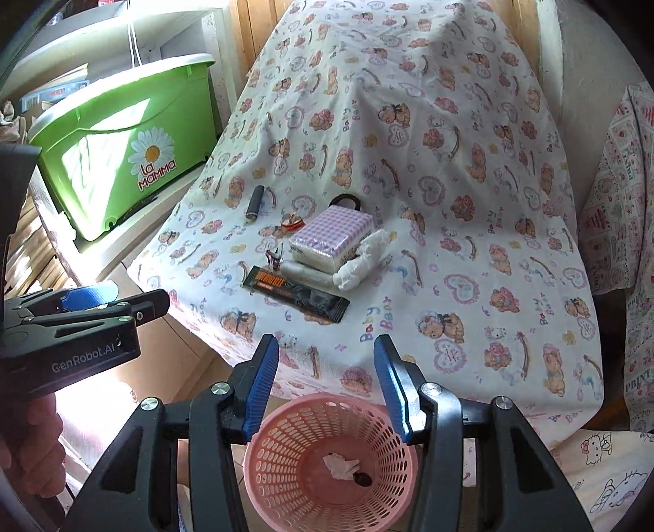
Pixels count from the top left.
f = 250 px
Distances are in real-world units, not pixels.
What's the straight distance from the point at column 370, row 322 over to the point at column 444, row 367?
65 mm

What's the straight distance from the point at column 303, row 427 over to the point at column 431, row 370?
334 mm

What's the straight distance from the point at column 174, row 293 over to the point at column 407, row 431?
254 mm

Please report the distance between the lens and the point at column 431, row 370.
151 mm

Identify the one closer to the camera: the point at column 174, row 293 or the point at column 407, row 431.
the point at column 407, row 431

